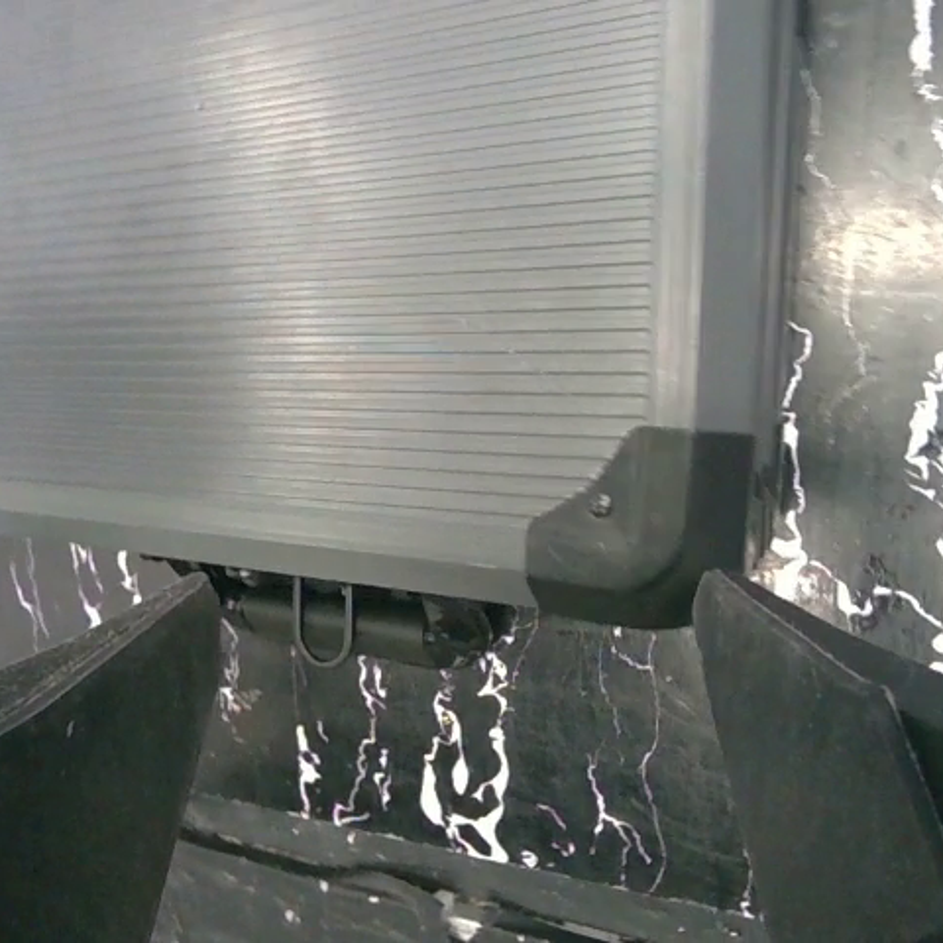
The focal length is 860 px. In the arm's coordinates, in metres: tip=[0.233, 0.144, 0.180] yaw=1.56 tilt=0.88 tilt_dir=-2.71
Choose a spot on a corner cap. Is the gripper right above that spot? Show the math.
Corner cap: pixel (629, 521)
Spot straight below the gripper: (576, 536)
Gap right in the image: about 0.013 m
Gap up in the image: about 0.005 m
Image right, in the arm's axes = (cos(yaw), sin(yaw)) = (cos(1.56), sin(1.56)) = (0.011, 1.000)
Image up, in the arm's axes = (-sin(yaw), cos(yaw)) = (-1.000, 0.011)
Move = gap right * image right + gap up * image up = 0.013 * (0.011, 1.000) + 0.005 * (-1.000, 0.011) = (-0.005, 0.013) m
New position = tip + move = (0.233, 0.144) + (-0.005, 0.013) = (0.228, 0.157) m
Distance to move = sqrt((-0.005)^2 + 0.013^2) = 0.014 m
Lined up (within 0.02 m)? 0.014 < 0.02, so yes
